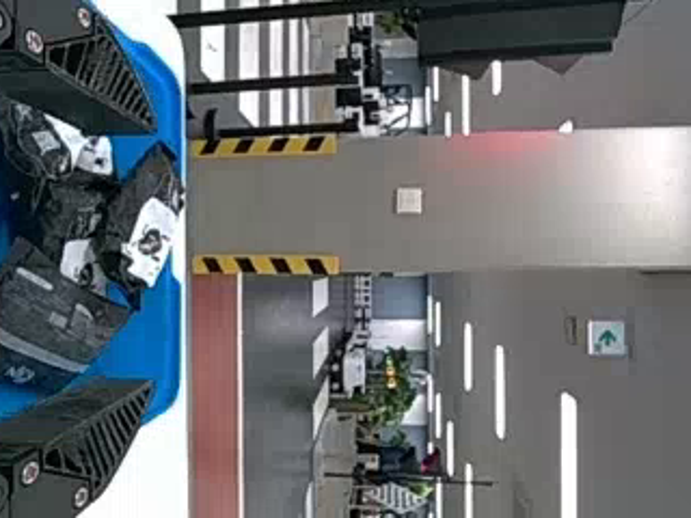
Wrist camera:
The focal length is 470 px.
How long is the white label at (145,251) from one end to the other? (in centimeters) Just the number.
7
